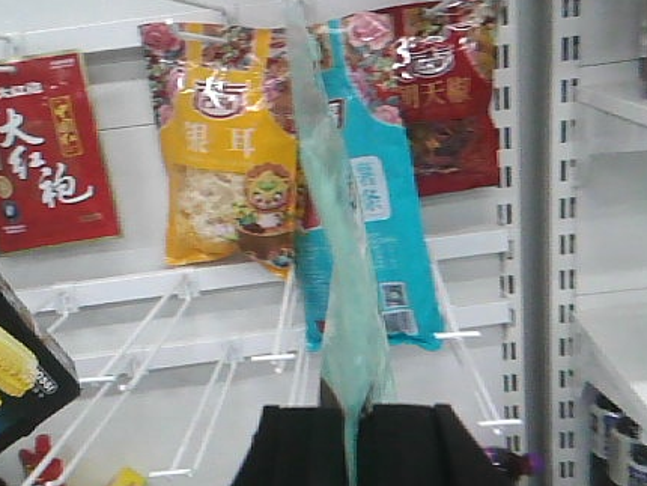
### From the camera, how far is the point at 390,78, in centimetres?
The camera is 76.6 cm from the point at 390,78.

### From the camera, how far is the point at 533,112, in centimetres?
The camera is 91.3 cm from the point at 533,112.

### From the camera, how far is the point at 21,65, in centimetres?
The camera is 82.7 cm from the point at 21,65.

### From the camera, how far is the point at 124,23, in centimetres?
The camera is 83.0 cm from the point at 124,23.

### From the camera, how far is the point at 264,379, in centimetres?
The camera is 98.5 cm from the point at 264,379.

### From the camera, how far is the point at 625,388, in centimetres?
The camera is 78.5 cm from the point at 625,388.

